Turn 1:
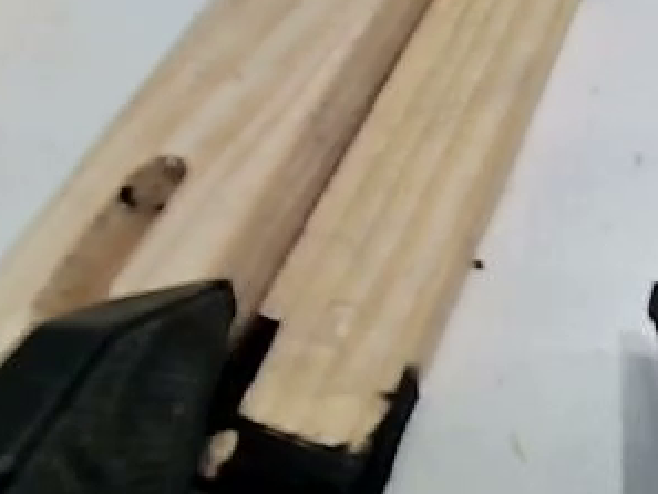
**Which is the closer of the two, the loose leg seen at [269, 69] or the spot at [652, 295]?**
The spot at [652, 295].

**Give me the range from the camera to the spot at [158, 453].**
81 mm.

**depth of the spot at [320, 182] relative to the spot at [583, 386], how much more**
20 mm.

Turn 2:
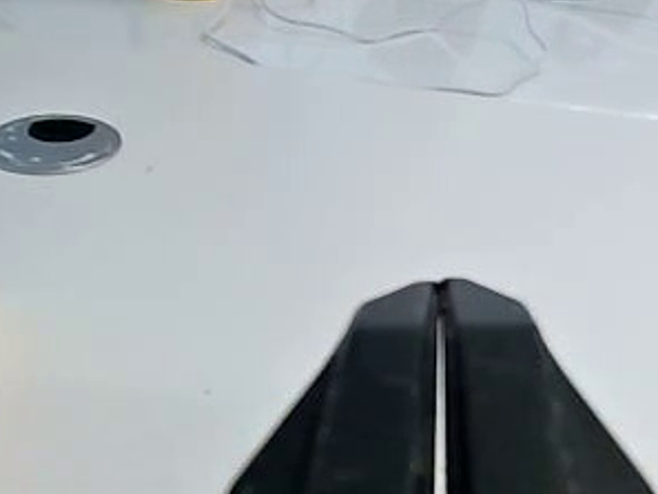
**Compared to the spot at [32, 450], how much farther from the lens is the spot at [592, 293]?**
73 mm.

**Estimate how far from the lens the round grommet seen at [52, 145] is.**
346 mm.

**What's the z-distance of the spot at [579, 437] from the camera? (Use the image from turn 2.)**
64 mm.

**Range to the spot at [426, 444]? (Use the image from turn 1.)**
94 mm.

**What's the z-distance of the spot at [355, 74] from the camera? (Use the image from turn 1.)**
118 mm.

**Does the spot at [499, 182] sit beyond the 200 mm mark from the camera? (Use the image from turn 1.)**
No.

